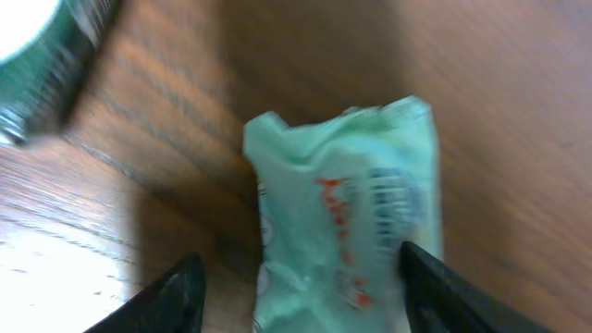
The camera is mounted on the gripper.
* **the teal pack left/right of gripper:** right
